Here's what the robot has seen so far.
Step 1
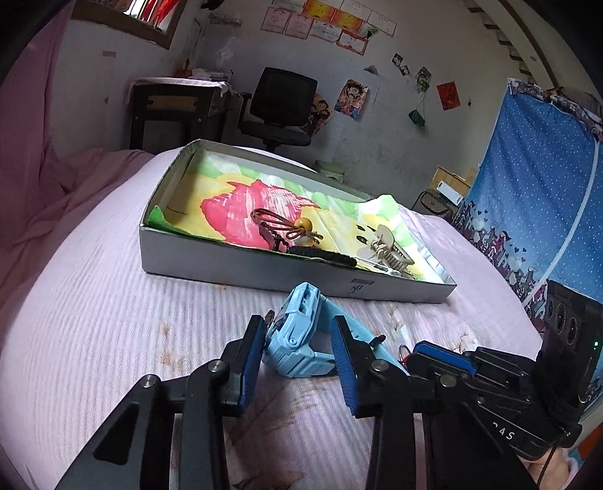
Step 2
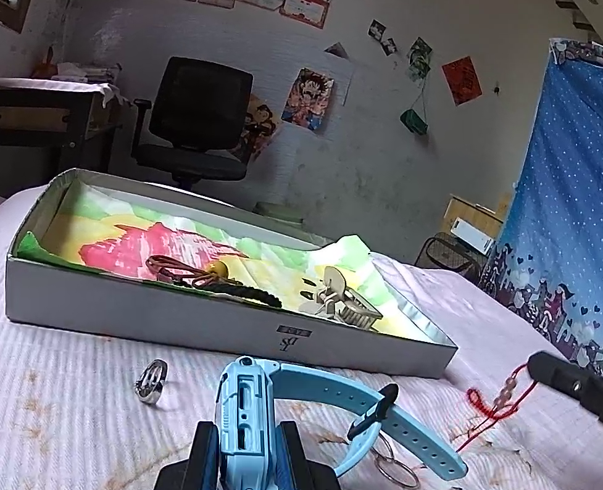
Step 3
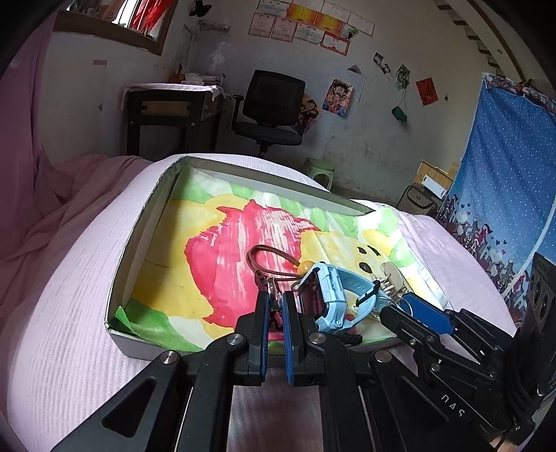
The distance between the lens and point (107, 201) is 40 cm.
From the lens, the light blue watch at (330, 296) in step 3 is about 12 cm away.
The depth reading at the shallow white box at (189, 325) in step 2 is 19 cm.
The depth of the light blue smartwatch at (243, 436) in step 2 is 10 cm.
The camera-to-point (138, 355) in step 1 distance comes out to 9 cm.
